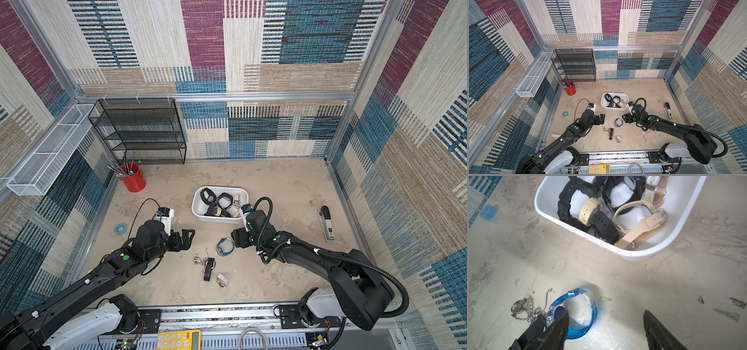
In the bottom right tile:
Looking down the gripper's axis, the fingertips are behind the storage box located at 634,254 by 3 centimetres.
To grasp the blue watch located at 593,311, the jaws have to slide left.
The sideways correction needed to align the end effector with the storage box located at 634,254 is 3 centimetres to the right.
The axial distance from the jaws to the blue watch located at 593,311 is 4 centimetres.
